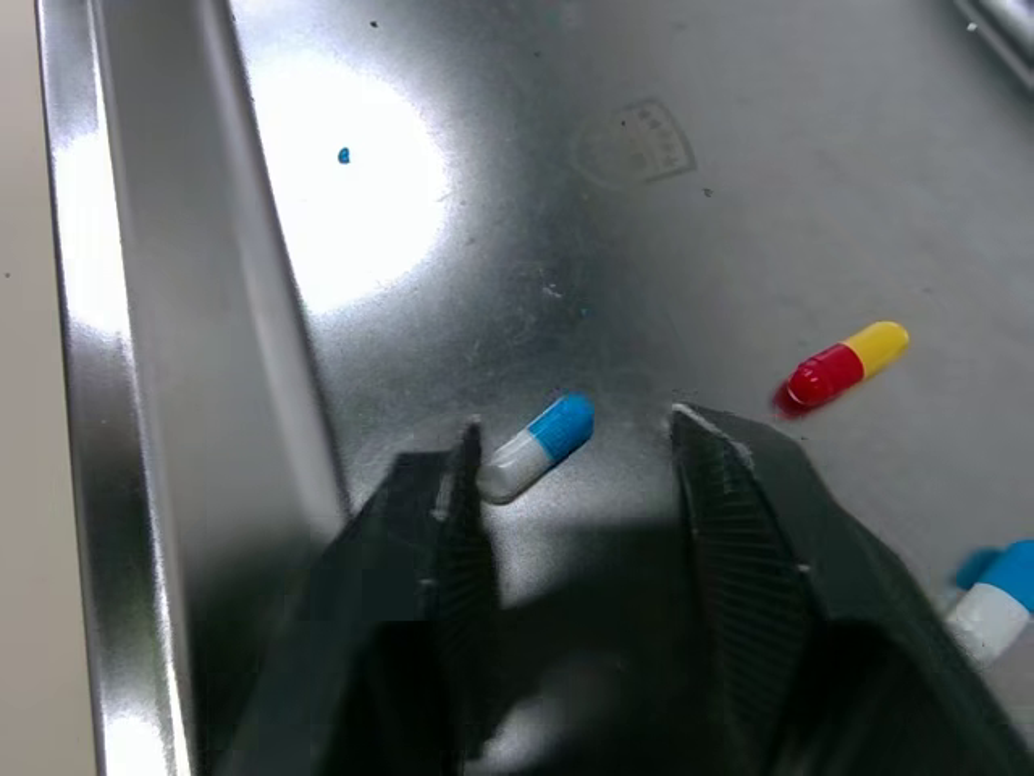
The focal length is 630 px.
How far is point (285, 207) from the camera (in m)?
0.119
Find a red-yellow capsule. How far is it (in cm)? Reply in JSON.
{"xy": [844, 367], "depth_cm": 10.4}
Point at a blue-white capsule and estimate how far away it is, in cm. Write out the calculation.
Location: (540, 447)
Opposite edges: (483, 492), (591, 405)
Span in the image = sqrt((591 - 483)^2 + (492 - 405)^2) = 139 px
True span: about 2.3 cm
Depth = focal length * true span / span in the image = 630 * 2.3 / 139 = 10.4 cm
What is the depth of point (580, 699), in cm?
8.5
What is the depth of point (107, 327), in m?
0.089
